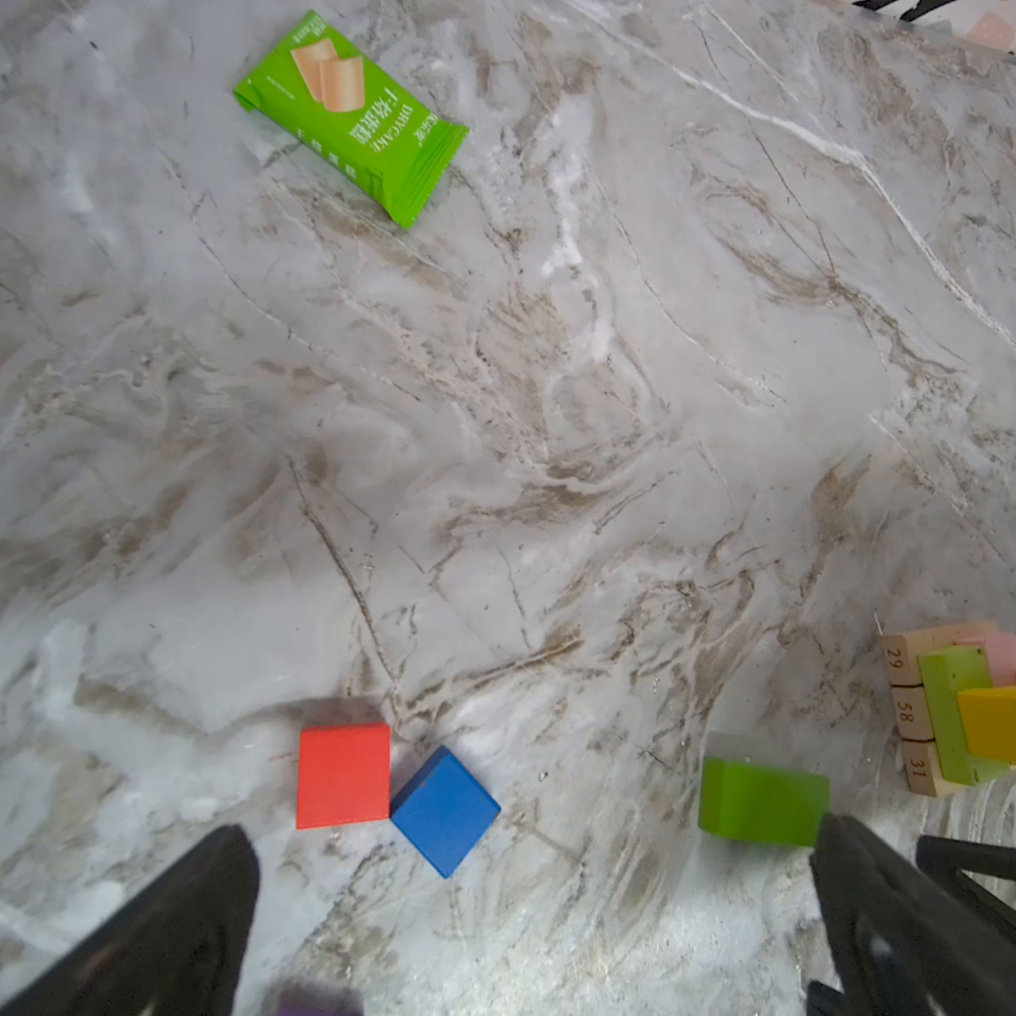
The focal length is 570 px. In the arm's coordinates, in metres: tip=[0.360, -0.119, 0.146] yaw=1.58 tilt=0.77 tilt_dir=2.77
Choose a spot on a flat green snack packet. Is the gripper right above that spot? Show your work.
Flat green snack packet: at (352, 115)
Spot straight below the gripper: (410, 760)
Offset right in the picture ~ -0.039 m
Offset up in the picture ~ 0.246 m
Picture right, in the arm's axes = (cos(yaw), sin(yaw)) = (cos(1.58), sin(1.58)) = (-0.009, 1.000)
Picture up, in the arm's axes = (-sin(yaw), cos(yaw)) = (-1.000, -0.009)
Move = offset right * picture right + offset up * picture up = -0.039 * (-0.009, 1.000) + 0.246 * (-1.000, -0.009) = (-0.246, -0.041) m
New position = tip + move = (0.360, -0.119) + (-0.246, -0.041) = (0.114, -0.160) m
Distance to move = sqrt((-0.246)**2 + (-0.041)**2) = 0.249 m
Lined up (within 0.02 m)? 0.249 >= 0.02, so no
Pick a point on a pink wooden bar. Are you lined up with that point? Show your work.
Pink wooden bar: at (1007, 654)
Spot straight below the gripper: (410, 760)
Offset right in the picture ~ 0.304 m
Offset up in the picture ~ 0.039 m
Picture right, in the arm's axes = (cos(yaw), sin(yaw)) = (cos(1.58), sin(1.58)) = (-0.009, 1.000)
Picture up, in the arm's axes = (-sin(yaw), cos(yaw)) = (-1.000, -0.009)
Move = offset right * picture right + offset up * picture up = 0.304 * (-0.009, 1.000) + 0.039 * (-1.000, -0.009) = (-0.042, 0.304) m
New position = tip + move = (0.360, -0.119) + (-0.042, 0.304) = (0.318, 0.185) m
Distance to move = sqrt((-0.042)**2 + 0.304**2) = 0.307 m
Lined up (within 0.02 m)? 0.307 >= 0.02, so no
